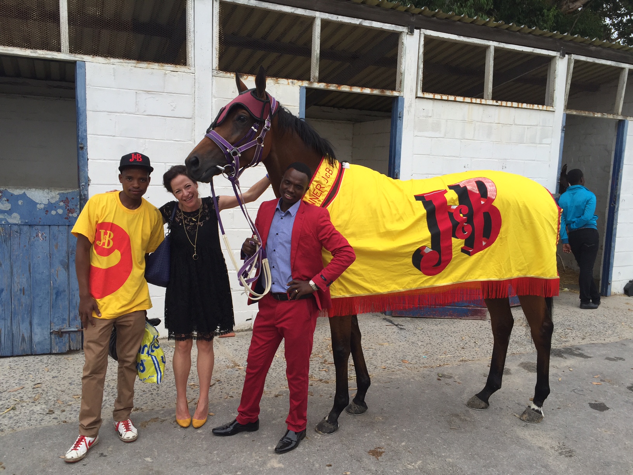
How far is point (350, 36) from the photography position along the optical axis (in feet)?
17.1

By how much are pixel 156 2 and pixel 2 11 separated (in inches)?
52.5

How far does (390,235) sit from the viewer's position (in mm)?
2750

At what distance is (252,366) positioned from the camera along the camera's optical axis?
2.56 meters

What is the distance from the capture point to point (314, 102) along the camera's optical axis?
718 cm

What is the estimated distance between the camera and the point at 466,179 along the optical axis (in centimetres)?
310

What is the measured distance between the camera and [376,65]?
6059 mm

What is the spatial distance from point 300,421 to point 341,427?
38cm

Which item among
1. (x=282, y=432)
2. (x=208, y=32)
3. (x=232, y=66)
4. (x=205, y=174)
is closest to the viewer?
(x=205, y=174)

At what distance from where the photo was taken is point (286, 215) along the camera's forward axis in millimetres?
2467

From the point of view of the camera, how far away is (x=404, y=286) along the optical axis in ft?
9.34

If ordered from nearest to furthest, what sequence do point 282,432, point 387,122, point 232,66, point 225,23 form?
1. point 282,432
2. point 225,23
3. point 232,66
4. point 387,122

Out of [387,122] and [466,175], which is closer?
[466,175]

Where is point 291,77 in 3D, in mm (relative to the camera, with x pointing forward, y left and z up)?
(7188, 410, 2622)

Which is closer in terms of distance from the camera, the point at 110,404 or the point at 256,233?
the point at 256,233

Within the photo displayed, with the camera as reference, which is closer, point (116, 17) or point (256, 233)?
point (256, 233)

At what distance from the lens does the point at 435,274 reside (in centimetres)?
293

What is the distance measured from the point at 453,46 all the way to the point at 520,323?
355 centimetres

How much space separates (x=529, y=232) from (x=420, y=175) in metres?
2.32

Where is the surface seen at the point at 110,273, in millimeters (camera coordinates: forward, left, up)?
(2467, 1159, -202)

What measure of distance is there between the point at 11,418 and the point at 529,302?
11.7 feet

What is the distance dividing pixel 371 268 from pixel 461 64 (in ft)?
15.6

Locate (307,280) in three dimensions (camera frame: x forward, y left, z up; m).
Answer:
(2.43, 0.05, -0.24)
